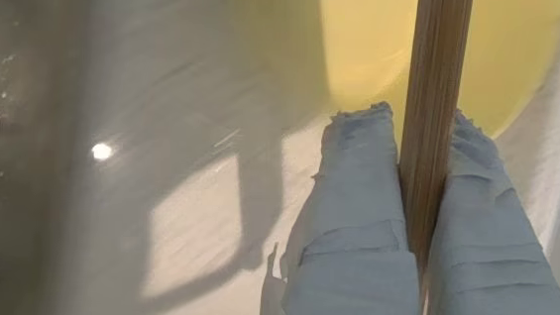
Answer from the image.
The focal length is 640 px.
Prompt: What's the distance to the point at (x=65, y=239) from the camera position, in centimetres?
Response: 19.5 cm.

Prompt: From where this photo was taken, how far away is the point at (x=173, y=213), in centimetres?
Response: 20.6 cm.

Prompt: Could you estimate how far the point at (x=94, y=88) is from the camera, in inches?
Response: 7.4 in.

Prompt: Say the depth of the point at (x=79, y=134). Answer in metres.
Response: 0.190 m.

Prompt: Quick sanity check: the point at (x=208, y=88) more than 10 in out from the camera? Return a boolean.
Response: False

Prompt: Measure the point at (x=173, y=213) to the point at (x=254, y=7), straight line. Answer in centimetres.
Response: 6.9 cm.

